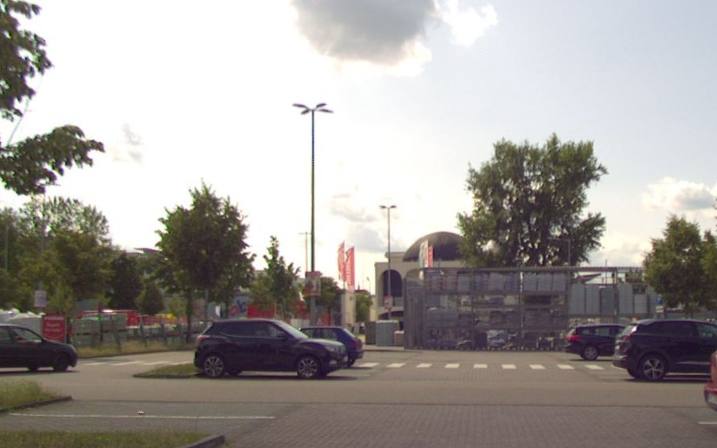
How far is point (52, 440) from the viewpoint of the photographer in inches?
385

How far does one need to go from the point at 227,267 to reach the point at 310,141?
1815 centimetres

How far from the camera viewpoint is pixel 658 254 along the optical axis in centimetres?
3363

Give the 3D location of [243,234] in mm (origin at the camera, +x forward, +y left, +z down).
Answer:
(25652, 3531, 345)

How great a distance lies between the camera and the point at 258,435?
430 inches

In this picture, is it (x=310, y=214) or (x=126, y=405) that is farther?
(x=310, y=214)

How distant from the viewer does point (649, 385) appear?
1985 cm

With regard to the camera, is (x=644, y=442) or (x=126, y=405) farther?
(x=126, y=405)

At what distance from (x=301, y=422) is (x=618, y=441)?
488cm

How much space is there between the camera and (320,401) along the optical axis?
51.4 ft

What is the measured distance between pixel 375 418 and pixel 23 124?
6.49 meters

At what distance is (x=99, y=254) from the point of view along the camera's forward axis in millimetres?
35619

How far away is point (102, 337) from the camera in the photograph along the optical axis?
41799mm

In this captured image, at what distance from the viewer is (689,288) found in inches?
1288

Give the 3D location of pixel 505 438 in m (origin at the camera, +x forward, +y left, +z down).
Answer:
(10.52, -1.96, 2.78)

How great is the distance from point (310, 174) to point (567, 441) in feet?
108

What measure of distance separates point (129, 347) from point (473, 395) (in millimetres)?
27496

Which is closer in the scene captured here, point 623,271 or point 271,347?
point 271,347

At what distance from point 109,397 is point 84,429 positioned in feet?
17.1

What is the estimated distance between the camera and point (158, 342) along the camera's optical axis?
47315 millimetres

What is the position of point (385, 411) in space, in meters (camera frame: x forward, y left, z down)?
(13.97, -0.49, 3.17)

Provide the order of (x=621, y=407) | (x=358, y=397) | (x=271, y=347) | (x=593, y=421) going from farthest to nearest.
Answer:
(x=271, y=347), (x=358, y=397), (x=621, y=407), (x=593, y=421)

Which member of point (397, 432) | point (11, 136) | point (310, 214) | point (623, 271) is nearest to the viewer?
point (11, 136)
